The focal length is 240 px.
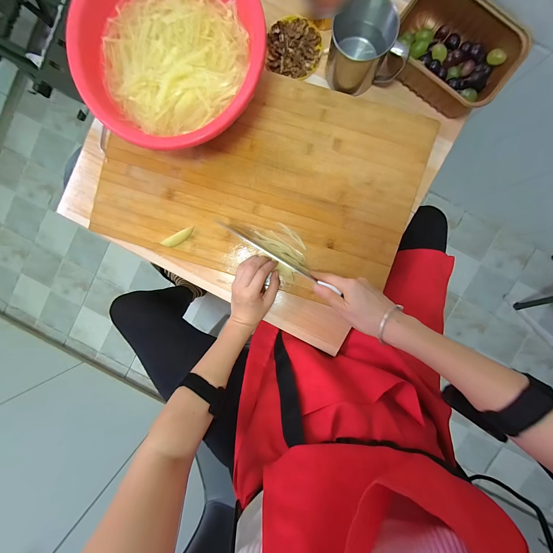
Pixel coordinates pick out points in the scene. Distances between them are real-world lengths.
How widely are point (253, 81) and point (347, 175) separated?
0.654 ft

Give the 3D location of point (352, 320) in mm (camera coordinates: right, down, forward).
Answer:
(100, 58, 322)

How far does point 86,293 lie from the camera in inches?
43.04

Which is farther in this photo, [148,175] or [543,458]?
[148,175]

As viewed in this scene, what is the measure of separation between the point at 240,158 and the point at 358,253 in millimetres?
266

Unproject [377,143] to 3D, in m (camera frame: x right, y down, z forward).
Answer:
(0.173, -0.229, 0.419)

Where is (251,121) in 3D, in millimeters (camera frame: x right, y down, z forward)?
(-43, -268, 422)

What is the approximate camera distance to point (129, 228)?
17.38 inches

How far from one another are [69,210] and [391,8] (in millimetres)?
616

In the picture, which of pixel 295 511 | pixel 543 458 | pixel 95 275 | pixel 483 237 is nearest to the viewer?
pixel 295 511

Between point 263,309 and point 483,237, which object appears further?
point 483,237

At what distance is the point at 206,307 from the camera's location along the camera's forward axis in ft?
3.451

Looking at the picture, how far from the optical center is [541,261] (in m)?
0.912

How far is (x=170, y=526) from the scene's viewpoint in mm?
230

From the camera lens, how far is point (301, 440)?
1.042 ft

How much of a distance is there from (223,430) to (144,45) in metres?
0.666

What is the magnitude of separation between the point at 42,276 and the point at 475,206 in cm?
192.0

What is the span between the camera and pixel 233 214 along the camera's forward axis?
0.432 m

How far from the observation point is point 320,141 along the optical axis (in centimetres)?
41.9

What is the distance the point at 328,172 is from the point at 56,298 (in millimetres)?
1321

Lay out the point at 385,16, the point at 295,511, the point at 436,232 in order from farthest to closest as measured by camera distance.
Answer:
the point at 436,232
the point at 385,16
the point at 295,511

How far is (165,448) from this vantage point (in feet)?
0.854

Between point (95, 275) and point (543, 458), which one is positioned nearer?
point (543, 458)
